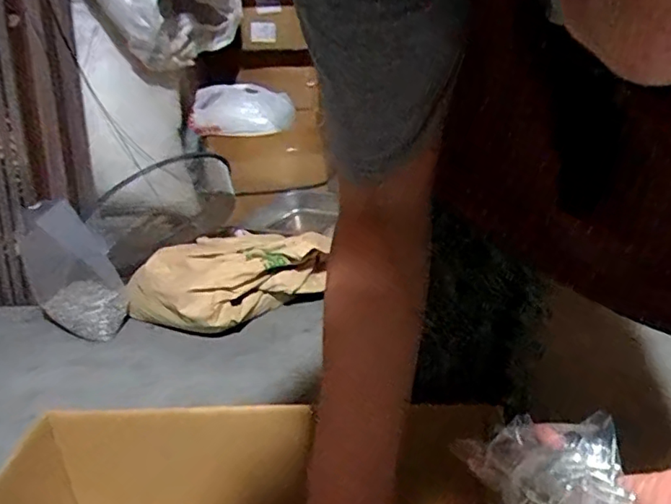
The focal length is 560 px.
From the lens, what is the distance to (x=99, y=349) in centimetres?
122.1

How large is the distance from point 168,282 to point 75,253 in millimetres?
352

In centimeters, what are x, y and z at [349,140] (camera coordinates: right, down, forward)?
(0.9, -6.8, 34.4)

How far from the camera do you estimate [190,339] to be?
1.264 metres

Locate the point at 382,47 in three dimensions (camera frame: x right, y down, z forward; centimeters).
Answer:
(2.5, -10.7, 29.5)

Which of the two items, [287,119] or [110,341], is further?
[287,119]

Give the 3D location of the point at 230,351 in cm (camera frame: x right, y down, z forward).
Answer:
(-22.8, 21.6, 122.6)

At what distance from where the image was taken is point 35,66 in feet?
4.441

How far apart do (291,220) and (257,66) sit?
2.016 ft

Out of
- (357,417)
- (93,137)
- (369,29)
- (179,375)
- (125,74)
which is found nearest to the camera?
(369,29)

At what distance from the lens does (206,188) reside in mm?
1672

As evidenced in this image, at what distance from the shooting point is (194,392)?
1.114 metres

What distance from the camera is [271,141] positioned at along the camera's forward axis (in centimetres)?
173.5

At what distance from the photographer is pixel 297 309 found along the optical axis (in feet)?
4.263

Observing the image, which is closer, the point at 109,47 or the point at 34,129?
the point at 34,129

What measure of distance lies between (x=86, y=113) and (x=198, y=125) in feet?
1.125

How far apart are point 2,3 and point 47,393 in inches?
36.49

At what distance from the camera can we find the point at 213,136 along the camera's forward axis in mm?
1741

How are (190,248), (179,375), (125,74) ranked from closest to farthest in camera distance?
(179,375), (190,248), (125,74)

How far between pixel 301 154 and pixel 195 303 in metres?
0.769

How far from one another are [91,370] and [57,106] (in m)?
0.686

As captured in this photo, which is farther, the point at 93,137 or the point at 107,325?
the point at 93,137

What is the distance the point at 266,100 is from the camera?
1.729 metres
